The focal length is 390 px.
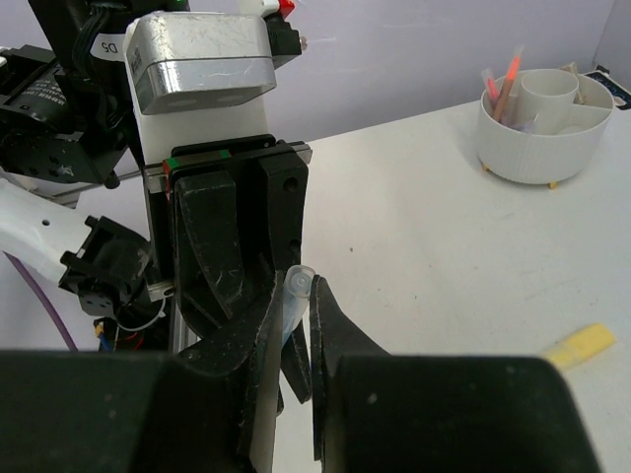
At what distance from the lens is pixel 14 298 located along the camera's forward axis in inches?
22.25

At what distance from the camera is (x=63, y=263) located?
1.190 feet

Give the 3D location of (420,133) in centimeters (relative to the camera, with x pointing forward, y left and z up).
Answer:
(62.8, -17.1, 17.8)

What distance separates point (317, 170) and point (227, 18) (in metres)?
0.495

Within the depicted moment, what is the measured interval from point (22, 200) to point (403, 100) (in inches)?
23.03

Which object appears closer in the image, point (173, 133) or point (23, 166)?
point (173, 133)

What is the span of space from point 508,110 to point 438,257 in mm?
213

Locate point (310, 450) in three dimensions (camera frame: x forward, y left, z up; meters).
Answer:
(0.367, 0.005, -0.200)

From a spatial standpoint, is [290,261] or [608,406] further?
[608,406]

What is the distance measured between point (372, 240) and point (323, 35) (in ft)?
1.075

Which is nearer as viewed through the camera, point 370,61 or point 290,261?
point 290,261

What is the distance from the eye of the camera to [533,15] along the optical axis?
1.994 ft

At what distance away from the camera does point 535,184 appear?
50.3 centimetres

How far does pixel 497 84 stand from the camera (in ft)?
1.647

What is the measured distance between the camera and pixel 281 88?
63.9 centimetres

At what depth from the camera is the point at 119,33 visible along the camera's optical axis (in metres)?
0.175

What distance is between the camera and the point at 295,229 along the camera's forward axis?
0.189 m

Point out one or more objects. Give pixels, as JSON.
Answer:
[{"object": "clear cap", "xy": [297, 286]}]
